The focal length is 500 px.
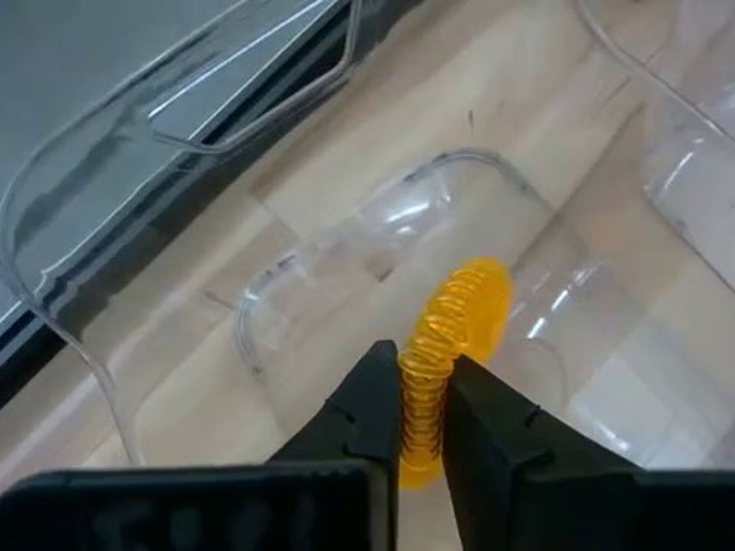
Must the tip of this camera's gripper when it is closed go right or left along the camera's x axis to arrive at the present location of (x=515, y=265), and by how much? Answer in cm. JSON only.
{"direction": "right", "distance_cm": 5.1}

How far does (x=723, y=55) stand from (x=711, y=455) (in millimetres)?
179

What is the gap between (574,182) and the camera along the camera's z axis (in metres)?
0.220

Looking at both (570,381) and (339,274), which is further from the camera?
(339,274)

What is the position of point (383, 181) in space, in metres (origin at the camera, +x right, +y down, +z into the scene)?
(0.008, -0.046, 0.244)

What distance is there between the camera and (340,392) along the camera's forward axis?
81 mm

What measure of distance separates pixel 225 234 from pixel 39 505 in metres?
0.225

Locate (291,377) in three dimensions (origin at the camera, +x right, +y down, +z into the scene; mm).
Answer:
(-33, 45, 219)

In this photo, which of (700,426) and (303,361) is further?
(303,361)

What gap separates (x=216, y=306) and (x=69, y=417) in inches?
3.43

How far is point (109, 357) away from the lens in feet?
0.799

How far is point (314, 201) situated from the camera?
0.249m

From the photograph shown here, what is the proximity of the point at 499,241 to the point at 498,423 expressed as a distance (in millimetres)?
158

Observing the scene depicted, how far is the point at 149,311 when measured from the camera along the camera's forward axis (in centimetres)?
24.8

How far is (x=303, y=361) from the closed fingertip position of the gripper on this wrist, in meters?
0.119

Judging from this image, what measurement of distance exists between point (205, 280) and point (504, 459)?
0.680 ft

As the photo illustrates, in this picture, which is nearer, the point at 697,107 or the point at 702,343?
the point at 702,343

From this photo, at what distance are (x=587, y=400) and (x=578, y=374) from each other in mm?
10

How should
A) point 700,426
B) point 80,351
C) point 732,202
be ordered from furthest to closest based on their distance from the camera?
1. point 80,351
2. point 732,202
3. point 700,426

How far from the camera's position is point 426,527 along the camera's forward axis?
0.607ft

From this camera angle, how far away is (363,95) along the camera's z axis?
266 millimetres

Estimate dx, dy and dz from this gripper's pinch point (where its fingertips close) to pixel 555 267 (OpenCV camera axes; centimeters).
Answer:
(6.7, -2.4, 10.0)

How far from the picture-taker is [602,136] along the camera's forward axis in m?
0.225

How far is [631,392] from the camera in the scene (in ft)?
0.606

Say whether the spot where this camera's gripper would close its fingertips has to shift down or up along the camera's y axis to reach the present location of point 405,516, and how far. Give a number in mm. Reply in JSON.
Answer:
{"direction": "down", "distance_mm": 72}

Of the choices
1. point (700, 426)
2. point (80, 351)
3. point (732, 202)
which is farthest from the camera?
point (80, 351)

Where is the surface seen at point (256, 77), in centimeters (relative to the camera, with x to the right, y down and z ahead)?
(-6.5, -11.6, 29.3)
